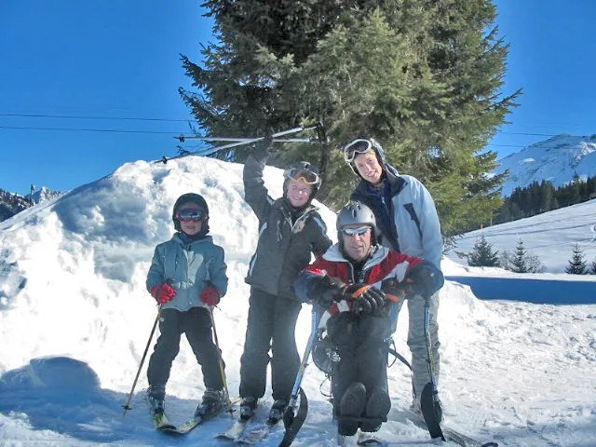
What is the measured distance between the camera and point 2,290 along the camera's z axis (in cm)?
461

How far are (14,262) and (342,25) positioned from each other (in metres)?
6.31

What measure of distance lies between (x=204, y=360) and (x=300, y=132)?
593 cm

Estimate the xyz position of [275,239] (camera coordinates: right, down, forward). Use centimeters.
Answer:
(-18, 13, 381)

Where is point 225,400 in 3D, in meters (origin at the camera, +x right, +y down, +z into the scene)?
(-0.59, 1.45, 3.85)

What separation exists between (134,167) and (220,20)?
3.93 metres

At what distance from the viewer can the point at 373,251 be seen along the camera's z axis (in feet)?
11.5

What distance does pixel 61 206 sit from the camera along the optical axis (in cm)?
589

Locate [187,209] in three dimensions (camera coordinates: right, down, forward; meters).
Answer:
(-0.95, -0.12, 4.05)

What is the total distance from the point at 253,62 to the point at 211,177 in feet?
10.8

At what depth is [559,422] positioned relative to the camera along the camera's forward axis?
3.58 m

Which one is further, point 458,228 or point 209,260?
point 458,228

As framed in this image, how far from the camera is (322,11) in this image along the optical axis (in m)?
9.16

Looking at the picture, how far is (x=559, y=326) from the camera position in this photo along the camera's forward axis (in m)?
8.00

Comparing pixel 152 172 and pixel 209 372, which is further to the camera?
pixel 152 172

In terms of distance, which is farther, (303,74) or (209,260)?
(303,74)

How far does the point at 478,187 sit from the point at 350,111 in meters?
8.56

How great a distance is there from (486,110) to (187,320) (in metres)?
10.5

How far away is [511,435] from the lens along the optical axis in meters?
3.36

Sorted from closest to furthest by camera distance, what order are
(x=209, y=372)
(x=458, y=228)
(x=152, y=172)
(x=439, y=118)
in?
1. (x=209, y=372)
2. (x=152, y=172)
3. (x=439, y=118)
4. (x=458, y=228)

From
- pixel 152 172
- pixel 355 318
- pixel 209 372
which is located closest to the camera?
pixel 355 318

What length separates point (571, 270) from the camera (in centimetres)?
3319

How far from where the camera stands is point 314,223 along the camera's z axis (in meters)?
3.91
